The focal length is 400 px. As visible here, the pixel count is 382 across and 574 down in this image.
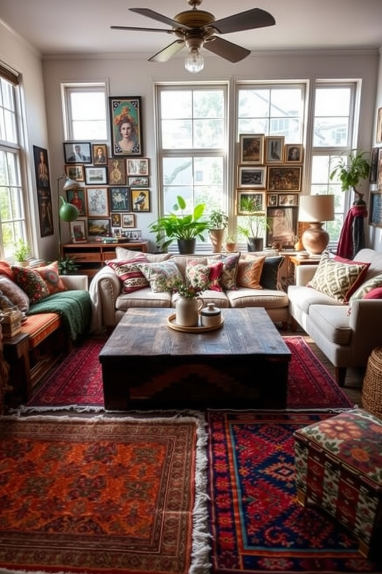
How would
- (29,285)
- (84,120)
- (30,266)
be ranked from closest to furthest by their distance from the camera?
(29,285) → (30,266) → (84,120)

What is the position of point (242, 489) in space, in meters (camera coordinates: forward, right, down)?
(1.88, 0.24, 0.96)

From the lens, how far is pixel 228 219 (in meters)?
5.07

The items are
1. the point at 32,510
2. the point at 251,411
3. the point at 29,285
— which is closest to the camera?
the point at 32,510

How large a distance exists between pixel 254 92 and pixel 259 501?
4.58m

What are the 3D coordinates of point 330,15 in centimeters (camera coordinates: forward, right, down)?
(369, 130, -253)

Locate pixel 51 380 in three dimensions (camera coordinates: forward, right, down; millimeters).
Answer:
(3043, -1072, 714)

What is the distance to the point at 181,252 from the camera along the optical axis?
4734 millimetres

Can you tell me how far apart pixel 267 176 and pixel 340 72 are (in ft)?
4.71

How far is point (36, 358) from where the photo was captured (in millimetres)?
3400

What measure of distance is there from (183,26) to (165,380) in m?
2.18

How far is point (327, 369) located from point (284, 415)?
855 mm

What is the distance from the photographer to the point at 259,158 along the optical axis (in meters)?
4.95

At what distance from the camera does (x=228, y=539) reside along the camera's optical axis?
5.25 ft

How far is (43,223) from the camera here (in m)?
4.69

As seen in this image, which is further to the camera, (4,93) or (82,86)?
(82,86)

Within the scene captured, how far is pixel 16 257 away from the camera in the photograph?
396 centimetres

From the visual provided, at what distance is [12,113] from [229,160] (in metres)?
2.50

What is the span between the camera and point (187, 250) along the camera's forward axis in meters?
4.70

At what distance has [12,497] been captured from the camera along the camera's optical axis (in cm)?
183

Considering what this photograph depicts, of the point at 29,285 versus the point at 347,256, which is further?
the point at 347,256

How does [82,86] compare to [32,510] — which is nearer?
[32,510]

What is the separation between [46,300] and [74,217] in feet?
4.44
